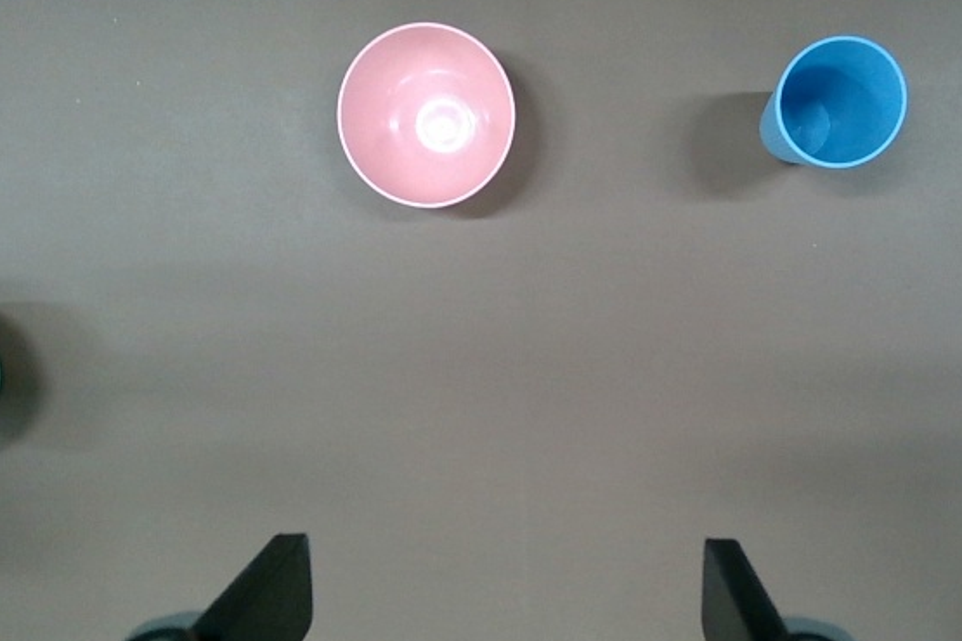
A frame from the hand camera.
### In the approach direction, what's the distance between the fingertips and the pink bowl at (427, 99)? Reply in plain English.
Counting only the direction the gripper points, the pink bowl at (427, 99) is ahead of the jaw tips by 397 mm.

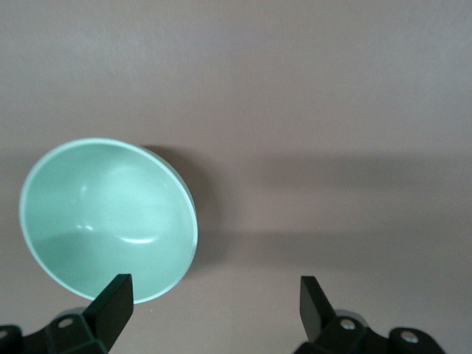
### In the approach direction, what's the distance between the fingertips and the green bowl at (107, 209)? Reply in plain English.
Counting only the direction the gripper points, the green bowl at (107, 209) is ahead of the jaw tips by 107 mm.

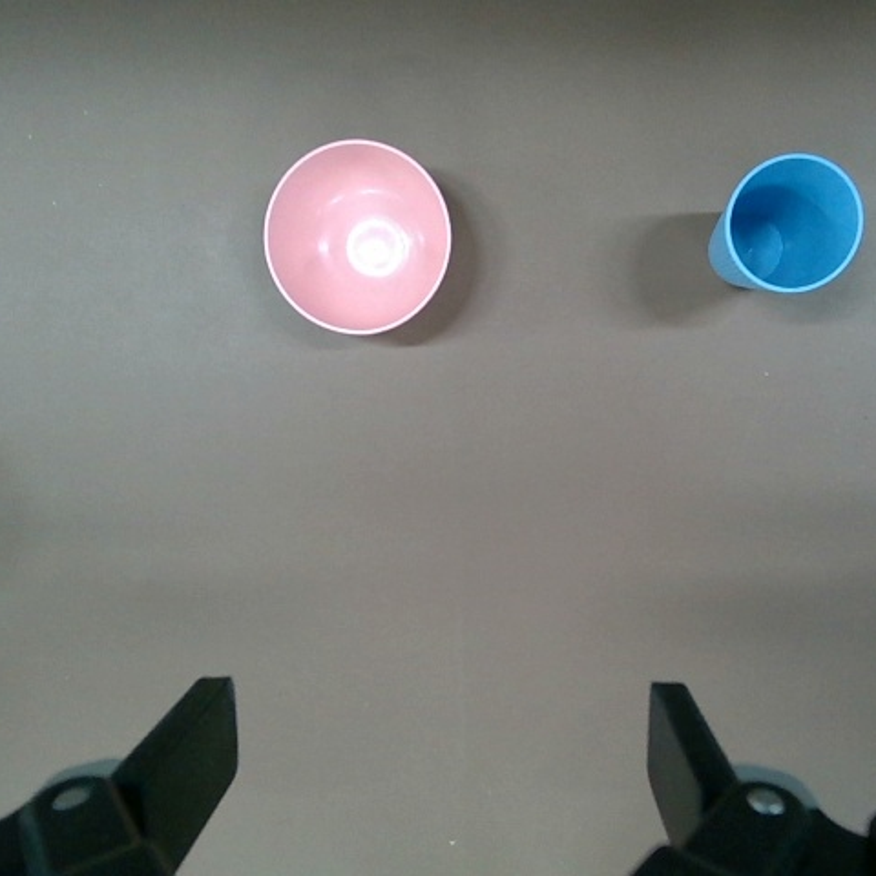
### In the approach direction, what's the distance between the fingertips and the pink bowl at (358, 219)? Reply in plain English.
Counting only the direction the gripper points, the pink bowl at (358, 219) is ahead of the jaw tips by 398 mm.

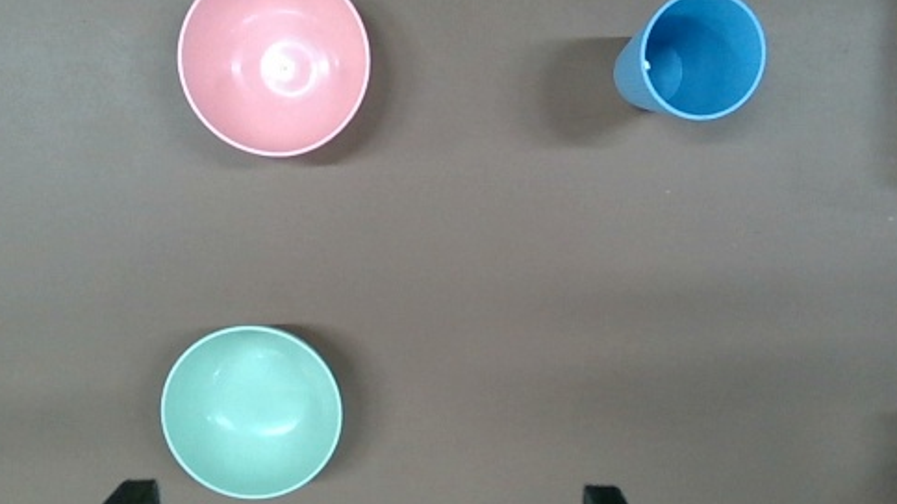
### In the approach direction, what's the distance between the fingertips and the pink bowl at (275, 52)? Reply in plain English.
Counting only the direction the gripper points, the pink bowl at (275, 52) is ahead of the jaw tips by 402 mm.

